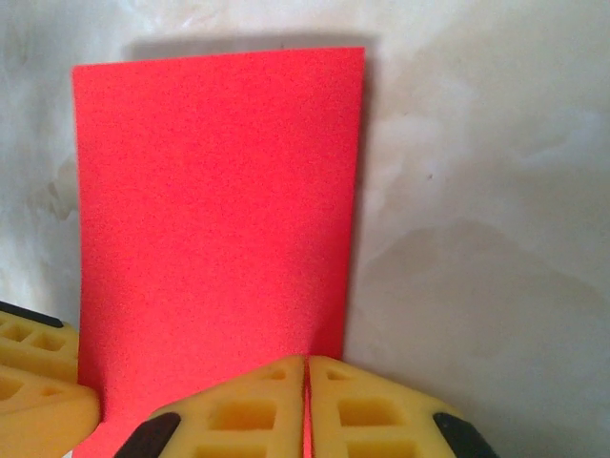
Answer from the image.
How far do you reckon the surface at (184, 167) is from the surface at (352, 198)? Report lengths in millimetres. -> 49 millimetres
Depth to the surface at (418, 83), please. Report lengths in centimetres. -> 7.3 centimetres
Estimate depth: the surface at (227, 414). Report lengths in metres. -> 0.071 metres
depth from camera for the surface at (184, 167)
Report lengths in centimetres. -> 10.2 centimetres
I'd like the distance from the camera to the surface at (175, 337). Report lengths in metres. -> 0.115 metres
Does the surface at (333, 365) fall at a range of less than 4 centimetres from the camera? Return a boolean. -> false
